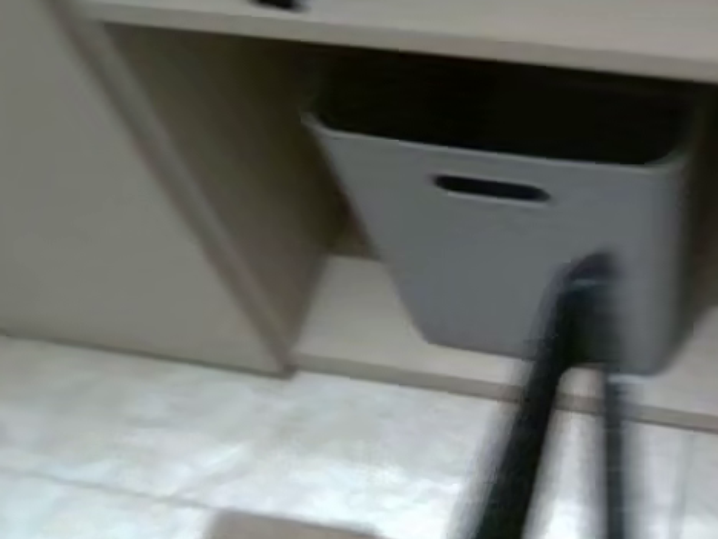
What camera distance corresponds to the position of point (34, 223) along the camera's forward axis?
32.80 inches

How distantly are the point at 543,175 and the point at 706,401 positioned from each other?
12.02 inches

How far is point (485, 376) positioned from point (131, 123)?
0.36 metres

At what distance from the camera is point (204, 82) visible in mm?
736

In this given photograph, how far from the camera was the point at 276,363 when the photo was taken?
36.58 inches

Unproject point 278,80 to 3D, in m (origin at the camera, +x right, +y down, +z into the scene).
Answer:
(-0.058, -0.149, 0.827)

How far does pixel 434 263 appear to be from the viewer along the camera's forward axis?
0.76 m

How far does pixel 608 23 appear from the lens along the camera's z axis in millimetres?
508

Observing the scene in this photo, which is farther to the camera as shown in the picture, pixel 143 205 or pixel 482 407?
pixel 482 407

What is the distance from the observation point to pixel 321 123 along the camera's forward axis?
2.226 ft

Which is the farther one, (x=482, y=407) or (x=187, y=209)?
(x=482, y=407)

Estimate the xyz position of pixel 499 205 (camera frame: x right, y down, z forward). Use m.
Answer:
(0.094, -0.043, 0.662)

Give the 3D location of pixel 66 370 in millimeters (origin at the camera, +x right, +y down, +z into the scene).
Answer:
(-264, 96, 1025)

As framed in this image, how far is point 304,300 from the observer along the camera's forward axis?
93.5cm

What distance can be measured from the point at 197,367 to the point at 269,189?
0.747ft

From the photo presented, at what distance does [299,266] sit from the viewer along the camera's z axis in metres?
0.91

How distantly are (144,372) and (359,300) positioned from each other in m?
0.22

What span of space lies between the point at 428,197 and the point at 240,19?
175 mm

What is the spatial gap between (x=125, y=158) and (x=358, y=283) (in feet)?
0.96

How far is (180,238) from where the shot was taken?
0.78 metres
